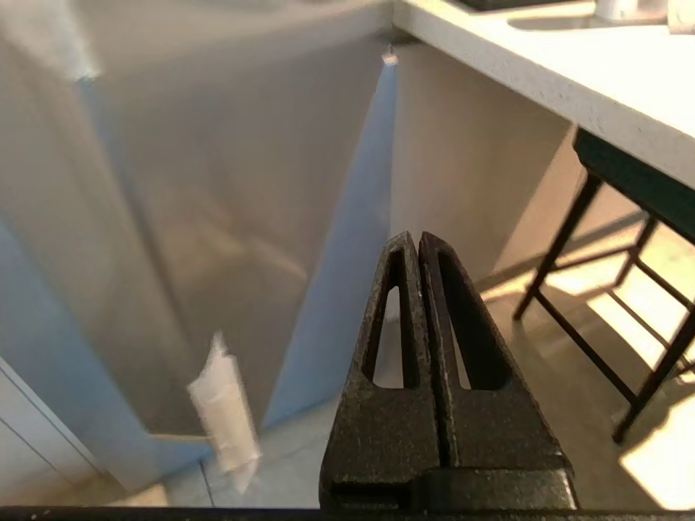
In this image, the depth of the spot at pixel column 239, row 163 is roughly 25.5 inches.
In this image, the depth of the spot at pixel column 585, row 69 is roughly 18.6 inches.
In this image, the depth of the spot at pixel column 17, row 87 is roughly 19.1 inches.
